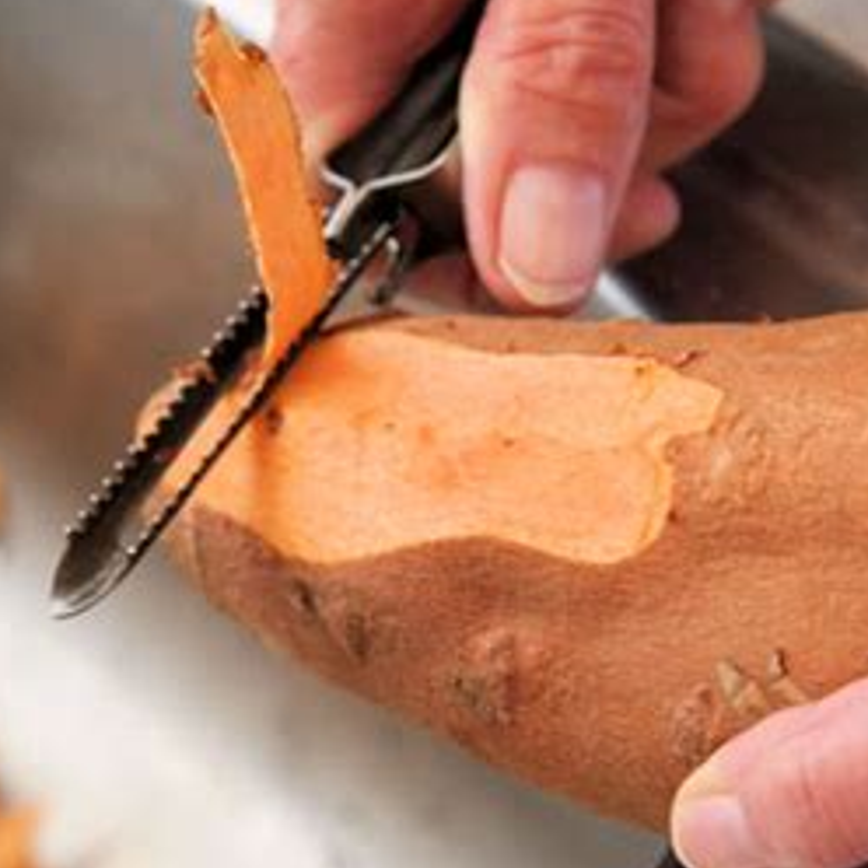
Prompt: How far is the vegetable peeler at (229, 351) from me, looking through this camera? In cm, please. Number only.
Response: 40.2

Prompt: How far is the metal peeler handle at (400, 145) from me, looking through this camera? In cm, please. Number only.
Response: 42.5

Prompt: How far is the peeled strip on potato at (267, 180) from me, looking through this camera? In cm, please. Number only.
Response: 37.7

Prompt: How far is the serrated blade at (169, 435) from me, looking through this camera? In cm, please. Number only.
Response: 39.7

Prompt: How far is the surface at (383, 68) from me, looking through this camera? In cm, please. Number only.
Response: 44.6

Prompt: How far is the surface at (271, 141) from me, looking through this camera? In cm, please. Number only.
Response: 37.4

